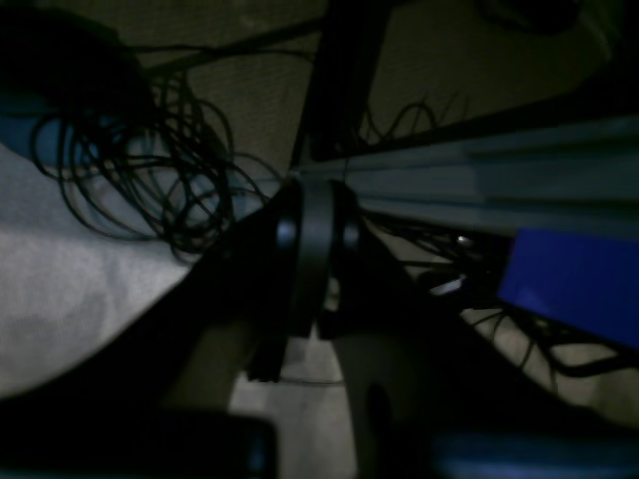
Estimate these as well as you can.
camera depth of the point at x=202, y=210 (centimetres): 71.4
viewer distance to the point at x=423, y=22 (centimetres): 77.0
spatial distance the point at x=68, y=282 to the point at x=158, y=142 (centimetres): 31.4
